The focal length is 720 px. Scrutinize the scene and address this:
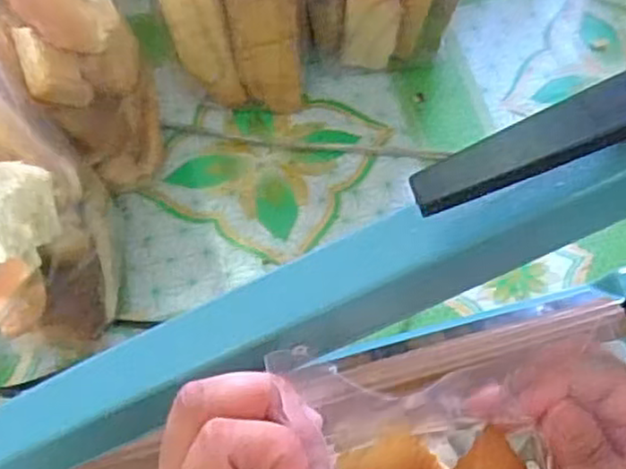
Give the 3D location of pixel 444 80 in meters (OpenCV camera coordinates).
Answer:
(0.109, -0.123, 0.591)

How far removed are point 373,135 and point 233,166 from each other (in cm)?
11.0

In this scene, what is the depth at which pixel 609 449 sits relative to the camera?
24.9 cm

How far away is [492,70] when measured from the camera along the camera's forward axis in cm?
58.4

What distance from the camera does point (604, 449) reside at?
0.816 ft

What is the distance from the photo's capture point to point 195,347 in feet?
0.975

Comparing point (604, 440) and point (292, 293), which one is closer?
point (604, 440)

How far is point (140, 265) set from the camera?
522mm

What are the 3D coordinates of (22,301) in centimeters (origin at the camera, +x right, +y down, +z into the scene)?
(-16.5, 4.1, 43.4)

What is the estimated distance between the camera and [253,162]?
1.863 ft

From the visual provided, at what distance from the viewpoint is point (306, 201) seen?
0.534 meters

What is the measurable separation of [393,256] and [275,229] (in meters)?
0.259

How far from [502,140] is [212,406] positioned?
134 mm

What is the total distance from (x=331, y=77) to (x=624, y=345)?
344 mm

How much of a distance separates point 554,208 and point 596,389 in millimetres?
67

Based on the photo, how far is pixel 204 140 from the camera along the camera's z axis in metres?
0.584

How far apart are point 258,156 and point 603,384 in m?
0.372

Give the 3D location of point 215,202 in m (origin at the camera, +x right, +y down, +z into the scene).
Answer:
(-0.070, -0.021, 0.551)

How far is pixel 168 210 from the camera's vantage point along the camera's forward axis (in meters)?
0.548
